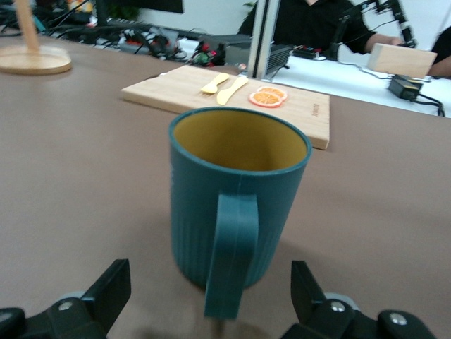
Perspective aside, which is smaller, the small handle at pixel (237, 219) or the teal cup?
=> the small handle
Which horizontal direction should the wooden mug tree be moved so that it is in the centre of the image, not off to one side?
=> right
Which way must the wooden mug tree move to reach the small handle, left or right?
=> right
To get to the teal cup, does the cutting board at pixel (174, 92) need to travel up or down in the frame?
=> down
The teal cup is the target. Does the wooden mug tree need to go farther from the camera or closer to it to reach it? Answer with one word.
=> closer
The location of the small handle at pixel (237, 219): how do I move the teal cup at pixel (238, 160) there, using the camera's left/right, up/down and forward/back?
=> 0.004 metres left, 0.029 metres down, 0.087 metres back
